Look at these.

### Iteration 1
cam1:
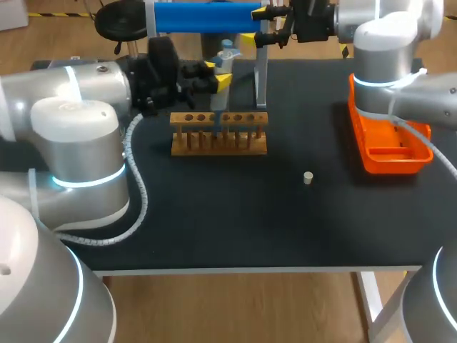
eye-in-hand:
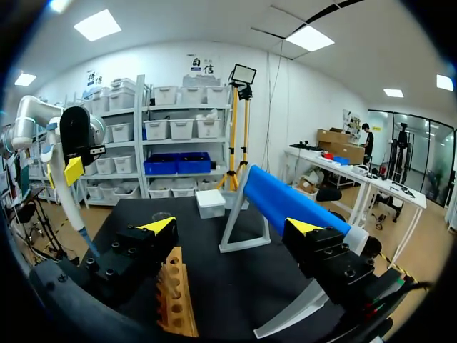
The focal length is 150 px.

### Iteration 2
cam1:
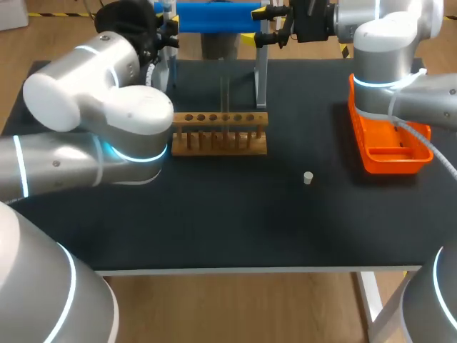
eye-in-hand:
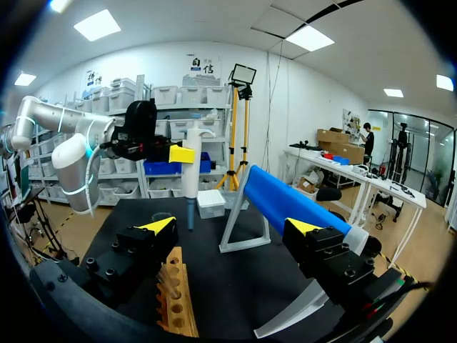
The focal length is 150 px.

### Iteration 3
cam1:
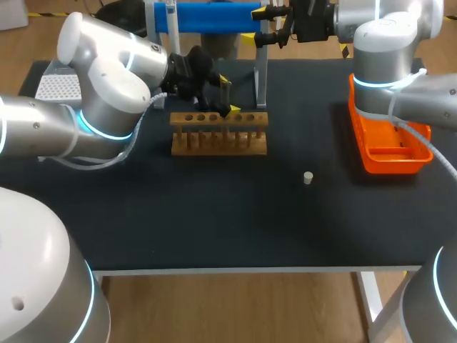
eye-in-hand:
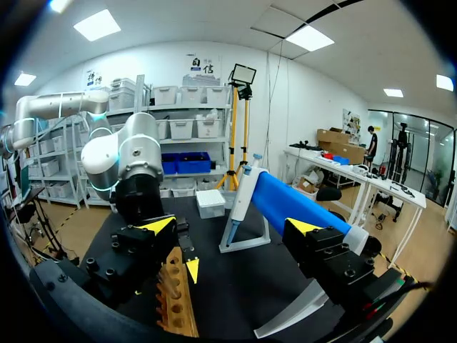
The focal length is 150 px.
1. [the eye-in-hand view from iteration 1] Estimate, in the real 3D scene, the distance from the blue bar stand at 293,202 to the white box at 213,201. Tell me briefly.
Around 1.4ft, point to point.
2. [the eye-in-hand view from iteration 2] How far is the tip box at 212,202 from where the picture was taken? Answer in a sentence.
I'd say 1.9ft.
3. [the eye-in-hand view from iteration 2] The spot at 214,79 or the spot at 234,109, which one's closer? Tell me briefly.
The spot at 234,109, it seems.
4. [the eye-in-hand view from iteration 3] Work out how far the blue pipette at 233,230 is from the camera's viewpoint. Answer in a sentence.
The camera is 1.0ft from the blue pipette at 233,230.
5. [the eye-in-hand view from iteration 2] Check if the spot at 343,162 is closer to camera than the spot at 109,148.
No
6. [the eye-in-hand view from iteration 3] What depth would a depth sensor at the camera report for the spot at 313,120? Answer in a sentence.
It's about 9.3ft away.
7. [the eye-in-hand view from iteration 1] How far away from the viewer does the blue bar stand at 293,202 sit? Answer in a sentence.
The depth is 0.6ft.
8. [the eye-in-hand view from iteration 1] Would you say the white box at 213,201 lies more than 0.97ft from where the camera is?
Yes
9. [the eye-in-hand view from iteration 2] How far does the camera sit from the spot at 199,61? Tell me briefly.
Around 6.4ft.
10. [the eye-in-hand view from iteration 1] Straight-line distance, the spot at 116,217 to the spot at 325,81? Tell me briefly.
approx 13.8ft
